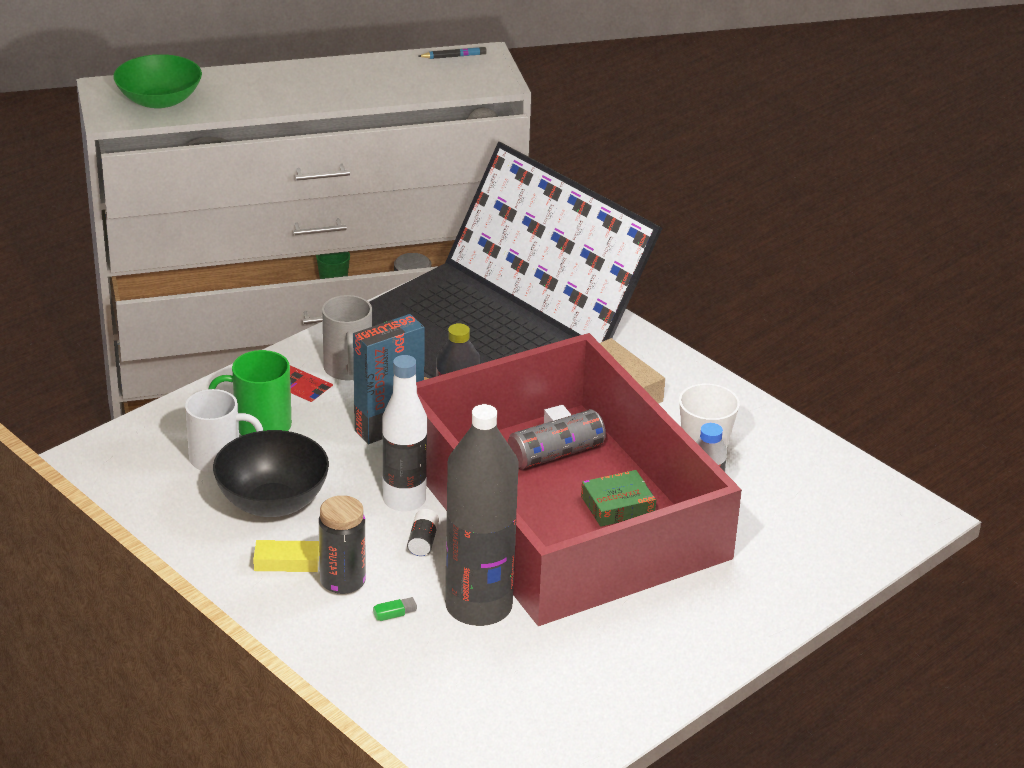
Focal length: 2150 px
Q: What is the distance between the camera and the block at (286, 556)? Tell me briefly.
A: Estimated at 2.83 meters.
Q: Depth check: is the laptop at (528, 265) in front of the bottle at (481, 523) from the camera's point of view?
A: no
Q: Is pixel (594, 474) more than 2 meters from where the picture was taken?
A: yes
